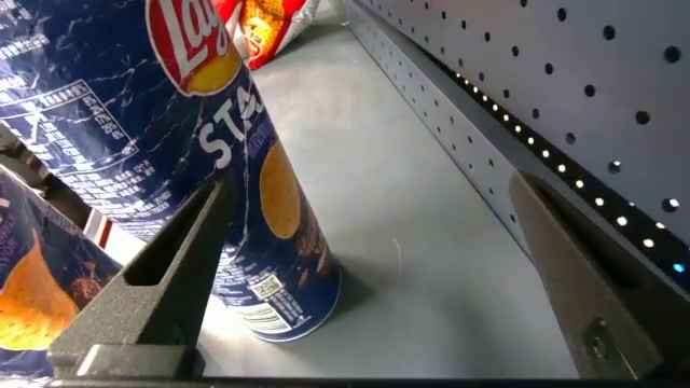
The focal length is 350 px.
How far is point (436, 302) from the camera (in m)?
0.200
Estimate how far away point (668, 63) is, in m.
0.120
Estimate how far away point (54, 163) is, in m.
0.098
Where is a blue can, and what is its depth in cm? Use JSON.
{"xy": [133, 107], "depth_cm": 9.4}
